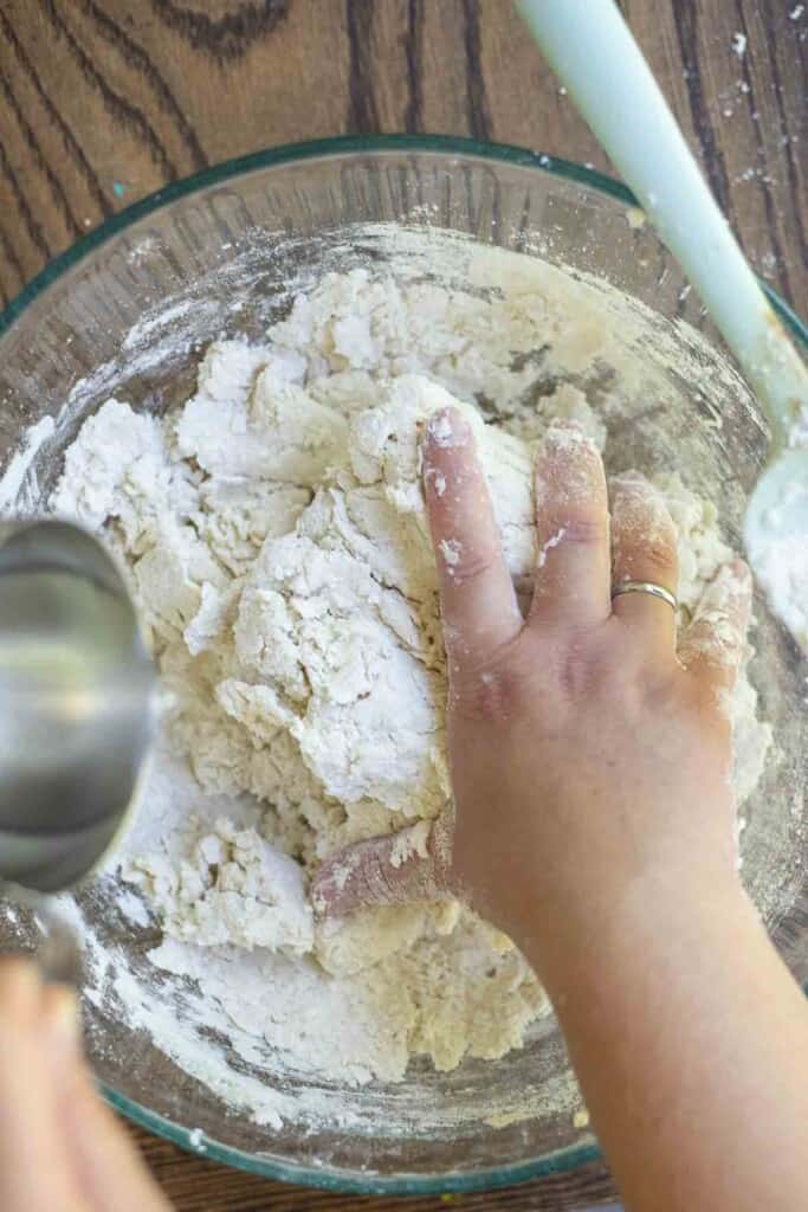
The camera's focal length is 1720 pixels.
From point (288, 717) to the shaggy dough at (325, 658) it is 2.0 centimeters.
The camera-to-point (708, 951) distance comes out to 41.4 centimeters.
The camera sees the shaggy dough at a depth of 46.4 centimeters.
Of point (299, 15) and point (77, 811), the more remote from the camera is point (299, 15).
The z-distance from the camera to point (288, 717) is 46.8 centimeters.
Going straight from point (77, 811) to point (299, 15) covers 24.8 centimeters.
